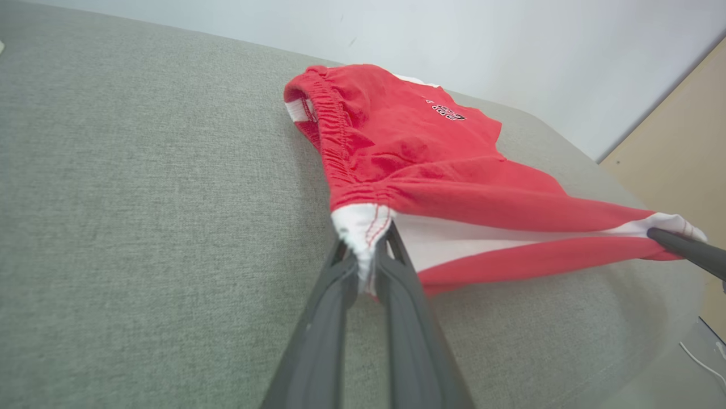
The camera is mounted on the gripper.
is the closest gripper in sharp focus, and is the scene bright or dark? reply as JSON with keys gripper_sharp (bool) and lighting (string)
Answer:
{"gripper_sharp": false, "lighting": "bright"}
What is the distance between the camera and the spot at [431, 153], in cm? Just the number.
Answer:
23.0
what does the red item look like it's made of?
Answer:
soft fabric
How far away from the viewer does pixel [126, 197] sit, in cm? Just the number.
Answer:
14.4
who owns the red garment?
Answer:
can't tell from the photo
